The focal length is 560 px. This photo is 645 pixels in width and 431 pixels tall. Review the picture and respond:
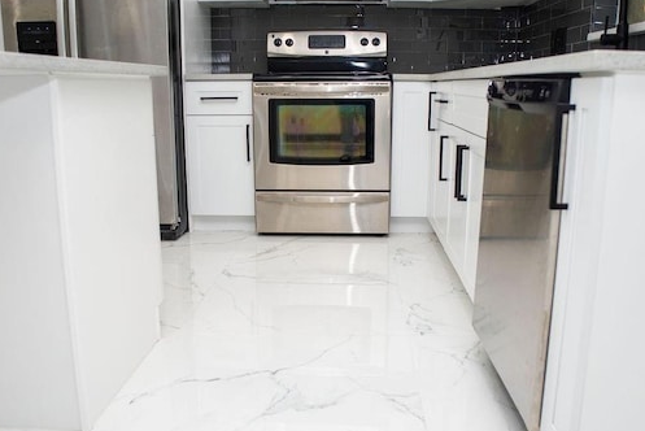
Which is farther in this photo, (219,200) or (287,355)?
(219,200)

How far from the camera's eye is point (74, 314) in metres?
1.34

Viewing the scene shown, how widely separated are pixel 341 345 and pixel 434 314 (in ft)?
1.41

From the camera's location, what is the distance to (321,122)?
3014mm

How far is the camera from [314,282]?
2.43 metres

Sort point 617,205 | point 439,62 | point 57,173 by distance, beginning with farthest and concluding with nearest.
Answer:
point 439,62 > point 57,173 > point 617,205

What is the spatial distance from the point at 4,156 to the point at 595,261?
1251 mm

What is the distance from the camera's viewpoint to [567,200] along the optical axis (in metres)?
1.08

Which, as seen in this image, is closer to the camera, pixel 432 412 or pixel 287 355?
pixel 432 412

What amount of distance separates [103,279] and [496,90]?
1156mm

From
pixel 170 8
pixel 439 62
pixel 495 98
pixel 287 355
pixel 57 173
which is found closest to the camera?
pixel 57 173

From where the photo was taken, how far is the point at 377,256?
281 centimetres

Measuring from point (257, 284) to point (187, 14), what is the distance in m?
1.64

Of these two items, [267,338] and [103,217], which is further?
[267,338]

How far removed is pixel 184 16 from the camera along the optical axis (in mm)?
3039

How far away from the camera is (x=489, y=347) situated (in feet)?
5.06

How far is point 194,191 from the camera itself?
3.20 m

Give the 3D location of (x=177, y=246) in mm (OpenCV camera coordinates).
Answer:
(-776, 162, 3009)

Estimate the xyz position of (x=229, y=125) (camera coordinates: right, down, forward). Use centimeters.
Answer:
(-52, -50, 310)

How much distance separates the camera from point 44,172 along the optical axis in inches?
49.7

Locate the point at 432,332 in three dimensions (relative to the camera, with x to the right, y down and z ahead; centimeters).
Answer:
(38, 41, 193)

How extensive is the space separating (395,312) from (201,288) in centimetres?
83

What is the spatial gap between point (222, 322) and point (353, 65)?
185 cm
